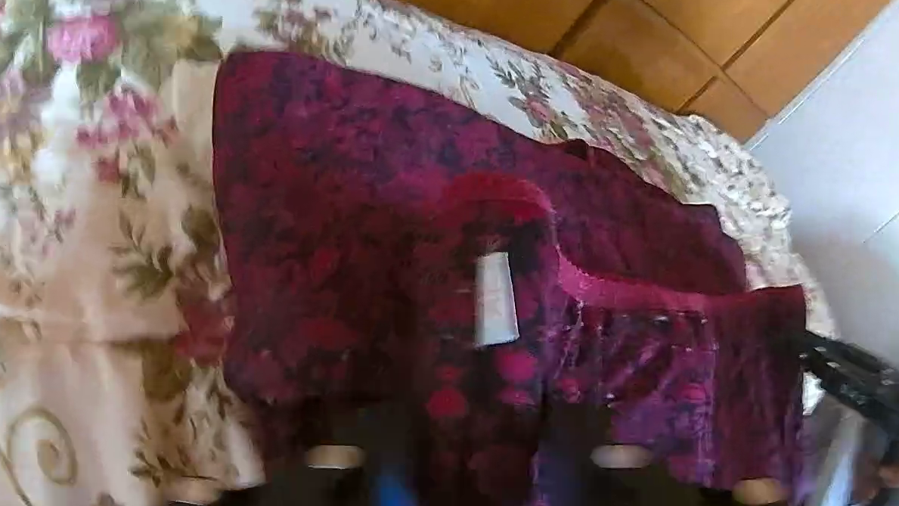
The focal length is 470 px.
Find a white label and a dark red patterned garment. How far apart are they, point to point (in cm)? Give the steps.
White label: at (497, 324), depth ≈ 10.5 cm
Dark red patterned garment: at (366, 195), depth ≈ 17.8 cm
Offset in the image plane ≈ 6.2 cm
Depth offset = 17.8 − 10.5 = 7.3 cm
Straight-line distance = √(offset in the image plane² + depth offset²) = √(6.2² + 7.3²) = 9.6 cm
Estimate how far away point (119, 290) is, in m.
0.146
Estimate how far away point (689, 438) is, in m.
0.196
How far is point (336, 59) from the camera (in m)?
0.304
